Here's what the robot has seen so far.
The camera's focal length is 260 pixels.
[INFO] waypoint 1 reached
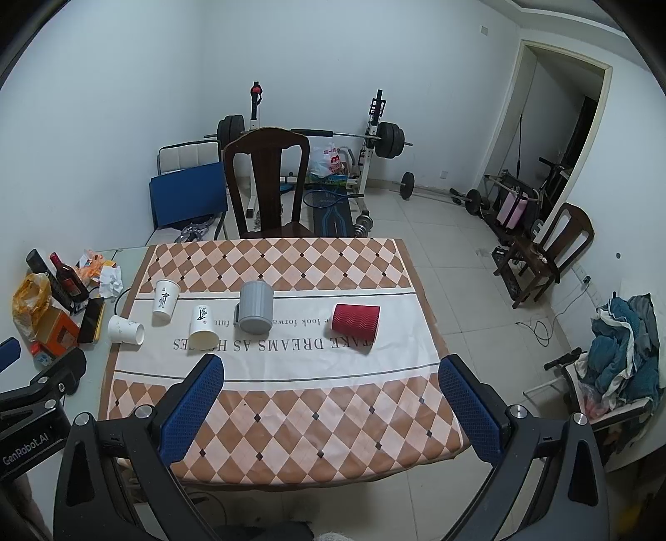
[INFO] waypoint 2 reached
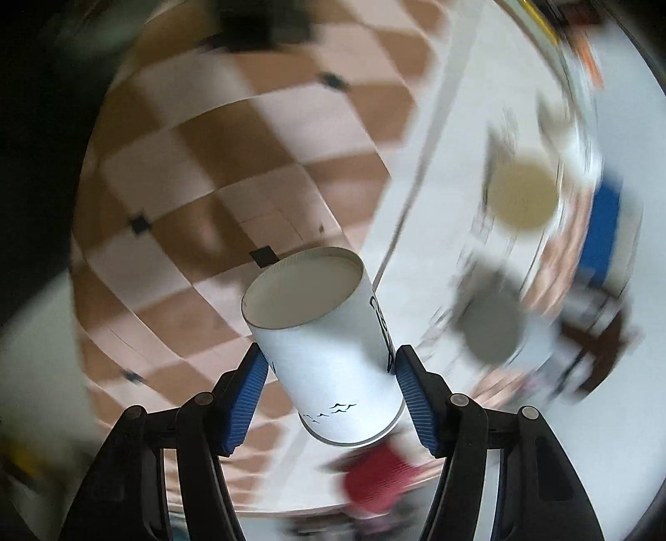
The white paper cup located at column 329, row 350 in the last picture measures 2 inches across.
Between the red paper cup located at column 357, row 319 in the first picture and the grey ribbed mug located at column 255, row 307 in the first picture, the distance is 9 inches.
